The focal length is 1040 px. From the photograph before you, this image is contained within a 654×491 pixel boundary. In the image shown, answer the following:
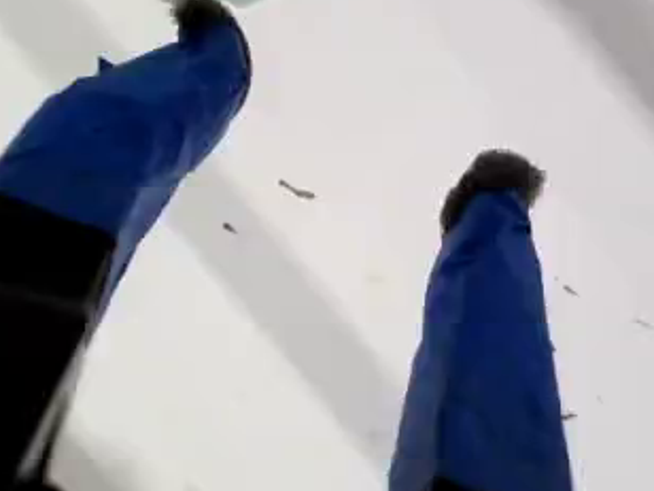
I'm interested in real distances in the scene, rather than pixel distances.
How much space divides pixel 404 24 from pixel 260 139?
0.061 meters

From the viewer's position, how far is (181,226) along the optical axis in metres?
0.318

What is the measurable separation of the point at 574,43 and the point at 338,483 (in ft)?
0.620

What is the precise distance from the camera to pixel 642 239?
241 mm

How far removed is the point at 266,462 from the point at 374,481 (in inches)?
1.71

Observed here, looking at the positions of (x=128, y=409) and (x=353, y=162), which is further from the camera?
(x=128, y=409)

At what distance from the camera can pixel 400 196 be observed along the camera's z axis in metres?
0.269

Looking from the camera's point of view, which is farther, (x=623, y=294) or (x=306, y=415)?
(x=306, y=415)

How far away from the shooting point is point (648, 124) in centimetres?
22.3

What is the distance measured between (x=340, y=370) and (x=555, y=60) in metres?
0.132

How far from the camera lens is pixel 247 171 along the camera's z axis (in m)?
0.292

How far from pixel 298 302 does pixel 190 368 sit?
0.063m

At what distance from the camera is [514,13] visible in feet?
0.734

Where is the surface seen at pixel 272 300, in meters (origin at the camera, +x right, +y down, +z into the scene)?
(-0.016, 0.017, 0.317)

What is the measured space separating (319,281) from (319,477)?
3.46 inches

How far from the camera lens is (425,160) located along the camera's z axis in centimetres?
25.8

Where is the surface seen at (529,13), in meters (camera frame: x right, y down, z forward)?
(0.044, -0.050, 0.222)

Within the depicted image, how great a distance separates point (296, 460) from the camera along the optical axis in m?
0.358

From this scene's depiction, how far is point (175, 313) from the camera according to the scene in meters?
0.344

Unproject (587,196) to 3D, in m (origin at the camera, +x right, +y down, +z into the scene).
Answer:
(0.061, -0.012, 0.241)

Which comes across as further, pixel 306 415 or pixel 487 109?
pixel 306 415
